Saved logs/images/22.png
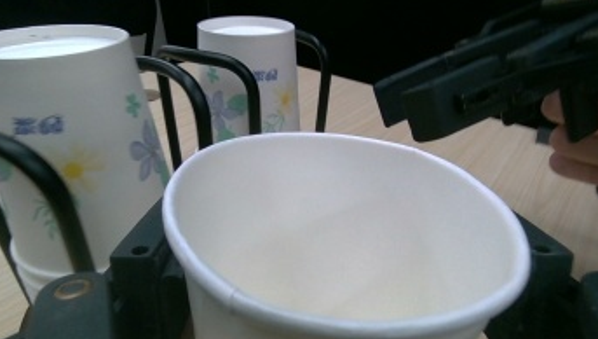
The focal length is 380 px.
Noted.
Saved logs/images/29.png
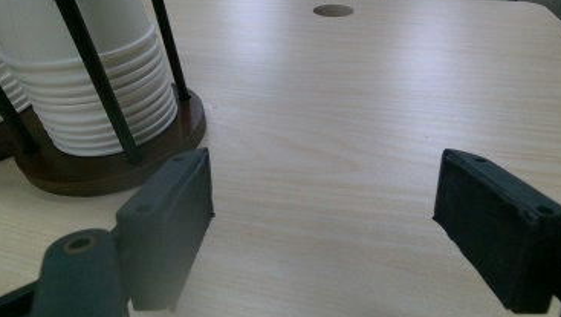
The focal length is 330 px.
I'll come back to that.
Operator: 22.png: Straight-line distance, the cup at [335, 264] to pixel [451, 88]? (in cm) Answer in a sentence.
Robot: The cup at [335, 264] and pixel [451, 88] sit about 9.4 cm from each other.
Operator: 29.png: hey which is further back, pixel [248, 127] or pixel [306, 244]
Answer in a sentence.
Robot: Between pixel [248, 127] and pixel [306, 244], the one lying at greater depth is pixel [248, 127].
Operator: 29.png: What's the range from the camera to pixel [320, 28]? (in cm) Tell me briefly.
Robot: The camera is separated from pixel [320, 28] by 34.8 cm.
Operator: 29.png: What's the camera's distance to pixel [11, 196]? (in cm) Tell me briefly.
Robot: The distance between the lens and pixel [11, 196] is 18.1 cm.
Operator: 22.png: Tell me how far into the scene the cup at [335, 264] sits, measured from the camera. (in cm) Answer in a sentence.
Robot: Seen from the camera, the cup at [335, 264] lies at a depth of 10.3 cm.
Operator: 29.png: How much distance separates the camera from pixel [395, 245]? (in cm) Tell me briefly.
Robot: From the lens, pixel [395, 245] is about 14.5 cm away.
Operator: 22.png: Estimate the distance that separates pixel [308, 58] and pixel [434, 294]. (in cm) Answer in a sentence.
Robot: The actual distance between pixel [308, 58] and pixel [434, 294] is close to 128.5 cm.
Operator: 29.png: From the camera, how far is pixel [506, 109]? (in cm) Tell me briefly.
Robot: The picture puts pixel [506, 109] at a depth of 22.0 cm.
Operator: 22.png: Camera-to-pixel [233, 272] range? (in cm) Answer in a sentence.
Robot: Seen from the camera, pixel [233, 272] lies at a depth of 9.1 cm.
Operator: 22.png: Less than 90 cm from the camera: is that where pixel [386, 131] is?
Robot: Yes.
